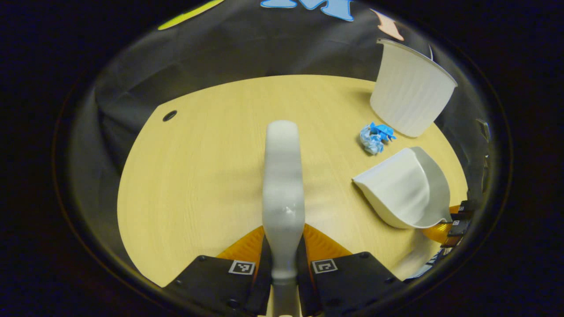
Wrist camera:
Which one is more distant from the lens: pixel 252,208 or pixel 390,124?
pixel 390,124
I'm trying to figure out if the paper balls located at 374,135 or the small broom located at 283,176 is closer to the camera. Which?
small broom
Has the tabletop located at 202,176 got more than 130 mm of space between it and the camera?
yes
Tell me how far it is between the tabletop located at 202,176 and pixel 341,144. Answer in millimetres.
258
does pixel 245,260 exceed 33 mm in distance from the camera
yes
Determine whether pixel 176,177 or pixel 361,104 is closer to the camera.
pixel 176,177
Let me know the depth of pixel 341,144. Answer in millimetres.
249
